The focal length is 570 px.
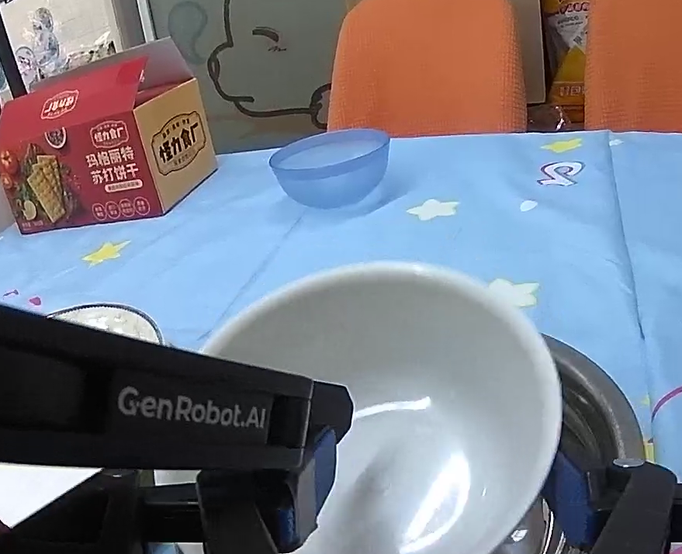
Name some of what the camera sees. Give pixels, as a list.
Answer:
- steel bowl (593,409)

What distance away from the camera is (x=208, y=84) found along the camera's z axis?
1.76 metres

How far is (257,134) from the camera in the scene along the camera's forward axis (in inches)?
70.63

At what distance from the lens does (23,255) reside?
55.3cm

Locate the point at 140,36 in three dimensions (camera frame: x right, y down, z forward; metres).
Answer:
(-0.703, -0.806, 1.769)

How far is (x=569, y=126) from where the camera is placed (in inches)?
44.66

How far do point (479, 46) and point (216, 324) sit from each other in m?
0.75

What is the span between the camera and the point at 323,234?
16.93 inches

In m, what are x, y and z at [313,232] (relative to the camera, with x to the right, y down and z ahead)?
(-0.021, -0.034, 0.437)

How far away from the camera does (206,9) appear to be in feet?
5.35

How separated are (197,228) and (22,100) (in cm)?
30.0

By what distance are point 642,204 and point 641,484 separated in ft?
1.12

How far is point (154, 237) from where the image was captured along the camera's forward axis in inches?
19.68

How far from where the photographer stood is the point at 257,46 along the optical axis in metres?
1.64

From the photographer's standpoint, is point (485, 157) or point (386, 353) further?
point (485, 157)

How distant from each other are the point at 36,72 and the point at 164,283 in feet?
7.06

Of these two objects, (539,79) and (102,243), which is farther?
(539,79)

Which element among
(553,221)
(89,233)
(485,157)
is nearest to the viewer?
(553,221)
